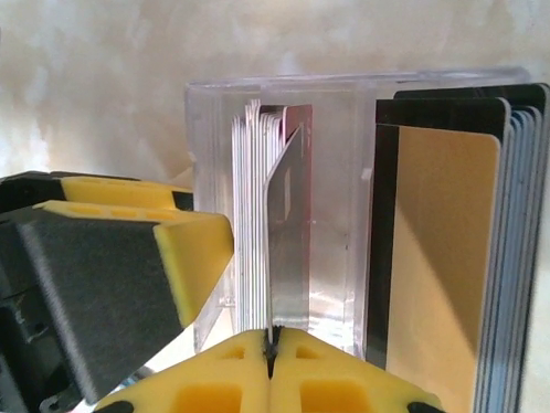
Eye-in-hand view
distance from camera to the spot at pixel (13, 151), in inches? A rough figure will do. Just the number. 10
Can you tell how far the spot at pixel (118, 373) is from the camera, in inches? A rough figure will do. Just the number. 5
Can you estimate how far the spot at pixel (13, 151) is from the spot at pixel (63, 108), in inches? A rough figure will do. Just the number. 2
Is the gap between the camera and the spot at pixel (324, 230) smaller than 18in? yes
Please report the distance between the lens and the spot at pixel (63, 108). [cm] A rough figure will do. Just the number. 24
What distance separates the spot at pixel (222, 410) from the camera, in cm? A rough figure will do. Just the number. 7
